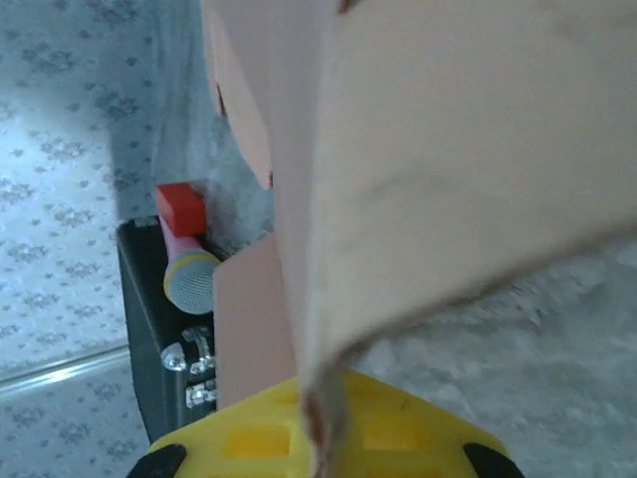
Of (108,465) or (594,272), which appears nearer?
(594,272)

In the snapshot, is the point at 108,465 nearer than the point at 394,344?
No

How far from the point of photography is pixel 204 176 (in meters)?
0.39

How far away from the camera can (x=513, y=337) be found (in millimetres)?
143

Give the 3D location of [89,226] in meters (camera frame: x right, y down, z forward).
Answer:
(-0.335, -0.019, 0.642)

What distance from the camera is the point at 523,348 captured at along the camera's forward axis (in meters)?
0.14

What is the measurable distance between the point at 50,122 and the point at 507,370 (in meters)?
0.55

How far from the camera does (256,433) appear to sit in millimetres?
72

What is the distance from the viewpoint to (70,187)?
580 millimetres

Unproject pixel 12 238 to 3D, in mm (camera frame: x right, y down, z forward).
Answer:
(-417, -1, 597)

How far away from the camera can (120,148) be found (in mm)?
572

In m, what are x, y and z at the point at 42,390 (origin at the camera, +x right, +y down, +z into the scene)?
(-0.511, 0.281, 0.815)

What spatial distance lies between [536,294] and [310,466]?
0.10m

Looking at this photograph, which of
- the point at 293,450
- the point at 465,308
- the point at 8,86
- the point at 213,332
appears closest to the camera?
the point at 293,450

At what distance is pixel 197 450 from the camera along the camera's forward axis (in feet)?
0.21

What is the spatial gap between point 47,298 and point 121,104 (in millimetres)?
373

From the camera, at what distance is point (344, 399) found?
79mm

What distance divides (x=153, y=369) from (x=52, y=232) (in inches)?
13.16

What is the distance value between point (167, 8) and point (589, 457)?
0.44 meters

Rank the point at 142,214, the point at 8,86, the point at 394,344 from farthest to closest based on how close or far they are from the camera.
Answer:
the point at 142,214 → the point at 8,86 → the point at 394,344

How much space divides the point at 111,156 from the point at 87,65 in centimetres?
12.7

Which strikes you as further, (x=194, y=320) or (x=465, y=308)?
(x=194, y=320)

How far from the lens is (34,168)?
0.54 m
